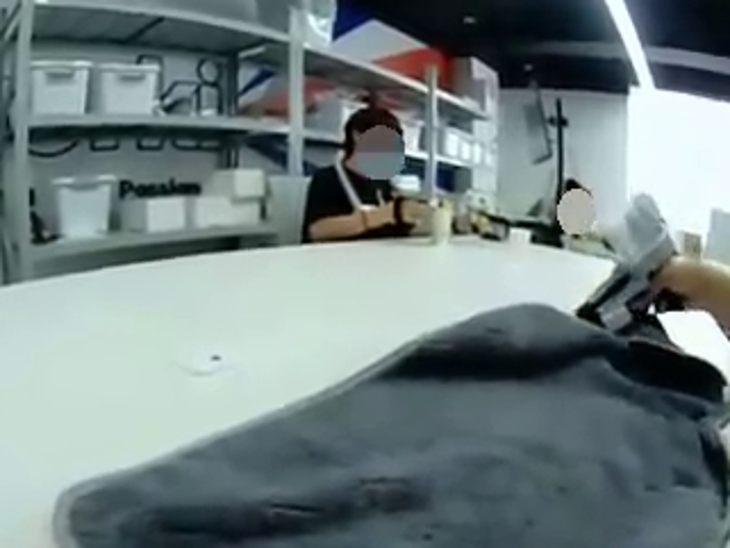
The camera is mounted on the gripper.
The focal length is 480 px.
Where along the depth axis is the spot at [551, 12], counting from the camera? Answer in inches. Somewhere near 160.7 inches.
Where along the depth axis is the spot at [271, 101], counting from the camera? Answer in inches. Somewhere near 130.3 inches.
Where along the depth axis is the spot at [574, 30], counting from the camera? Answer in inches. Somewhere near 175.3 inches.
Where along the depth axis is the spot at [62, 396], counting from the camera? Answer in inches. Somewhere near 12.5 inches.
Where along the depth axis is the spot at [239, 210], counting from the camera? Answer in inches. Somewhere near 101.2 inches.
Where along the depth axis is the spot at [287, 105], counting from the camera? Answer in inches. Somewhere near 132.9 inches.
